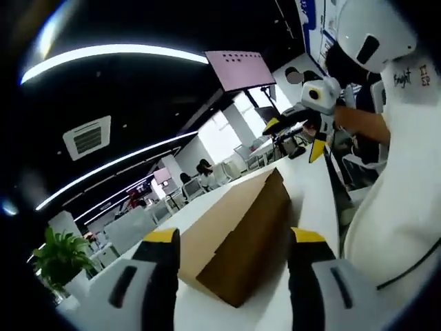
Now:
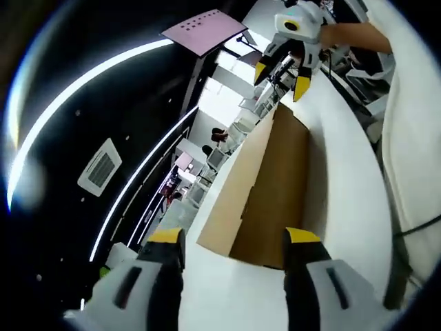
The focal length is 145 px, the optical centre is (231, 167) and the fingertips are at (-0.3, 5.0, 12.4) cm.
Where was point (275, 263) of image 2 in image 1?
[232, 299]
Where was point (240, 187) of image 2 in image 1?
[217, 226]
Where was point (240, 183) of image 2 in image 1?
[218, 223]
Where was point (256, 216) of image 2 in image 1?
[226, 258]
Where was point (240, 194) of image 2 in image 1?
[216, 232]
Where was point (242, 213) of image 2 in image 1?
[217, 249]
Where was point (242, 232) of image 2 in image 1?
[211, 264]
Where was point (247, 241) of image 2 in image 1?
[214, 273]
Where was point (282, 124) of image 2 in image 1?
[270, 188]
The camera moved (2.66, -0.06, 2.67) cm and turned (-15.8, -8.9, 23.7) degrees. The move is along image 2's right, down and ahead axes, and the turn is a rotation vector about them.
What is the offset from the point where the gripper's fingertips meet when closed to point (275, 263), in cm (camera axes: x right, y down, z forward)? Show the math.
Same point in image 1: (232, 299)
Lens distortion: too large to triangulate
Depth by eye ≈ 13.3 cm
Right of the camera ≈ 5.1 cm
Down from the camera ≈ 10.8 cm
Offset = (right, down, depth) − fingertips = (5.1, 10.8, 13.3) − (-0.3, 5.0, 12.4) = (5.4, 5.8, 0.9) cm
If I closed now, would that point be between the fingertips? no
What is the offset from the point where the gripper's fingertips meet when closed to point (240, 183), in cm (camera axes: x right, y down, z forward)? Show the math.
Same point in image 1: (218, 223)
Lens distortion: too large to triangulate
Depth by eye ≈ 21.2 cm
Right of the camera = (x − centre x) × depth / focal length = (240 − 231) × 21.2 / 145 = 1.3 cm
Down from the camera = (y − centre y) × depth / focal length = (183 − 167) × 21.2 / 145 = 2.3 cm
Offset = (right, down, depth) − fingertips = (1.3, 2.3, 21.2) − (-0.3, 5.0, 12.4) = (1.6, -2.7, 8.8) cm
If I closed now, would that point be between the fingertips? no
